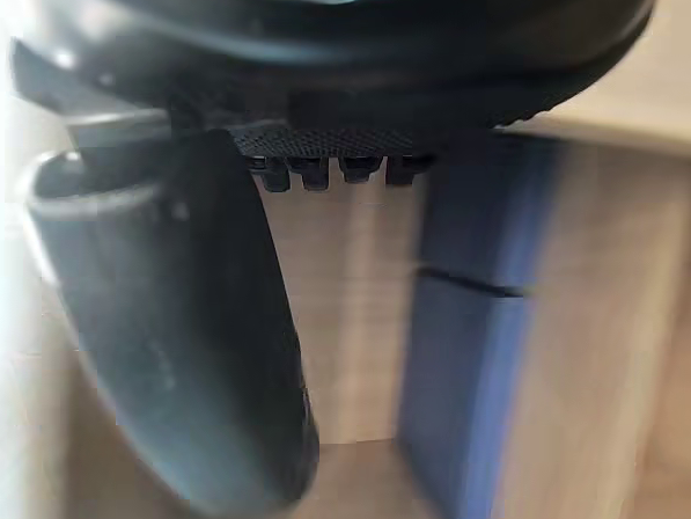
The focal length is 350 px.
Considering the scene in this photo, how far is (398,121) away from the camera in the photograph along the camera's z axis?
62 millimetres

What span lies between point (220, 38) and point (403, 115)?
0.099 feet

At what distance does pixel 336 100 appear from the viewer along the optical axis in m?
0.06

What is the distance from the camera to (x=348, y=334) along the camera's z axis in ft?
1.69

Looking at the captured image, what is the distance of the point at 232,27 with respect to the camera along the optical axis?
4.2 cm

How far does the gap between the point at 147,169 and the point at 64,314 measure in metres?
0.02

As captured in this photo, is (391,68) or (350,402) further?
(350,402)

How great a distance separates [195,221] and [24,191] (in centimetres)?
2.1

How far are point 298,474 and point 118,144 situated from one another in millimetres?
74

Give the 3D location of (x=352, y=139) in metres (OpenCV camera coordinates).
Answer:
(0.001, -0.024, 0.069)

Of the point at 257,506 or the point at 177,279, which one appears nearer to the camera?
the point at 177,279

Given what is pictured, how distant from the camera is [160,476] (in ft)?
0.21

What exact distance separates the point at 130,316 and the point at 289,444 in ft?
0.15

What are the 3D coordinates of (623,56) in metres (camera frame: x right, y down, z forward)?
(0.049, -0.036, 0.061)

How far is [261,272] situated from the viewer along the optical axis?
0.201 feet

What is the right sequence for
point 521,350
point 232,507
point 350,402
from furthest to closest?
point 350,402, point 521,350, point 232,507

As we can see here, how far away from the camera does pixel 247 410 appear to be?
63 millimetres

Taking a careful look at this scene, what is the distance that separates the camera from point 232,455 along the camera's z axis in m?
0.07

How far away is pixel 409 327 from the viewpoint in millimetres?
500

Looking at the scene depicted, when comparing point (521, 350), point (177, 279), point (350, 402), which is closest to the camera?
point (177, 279)

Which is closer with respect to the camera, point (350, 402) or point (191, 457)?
point (191, 457)

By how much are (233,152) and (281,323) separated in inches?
1.29

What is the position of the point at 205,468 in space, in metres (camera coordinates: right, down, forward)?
(-0.026, 0.039, 0.064)
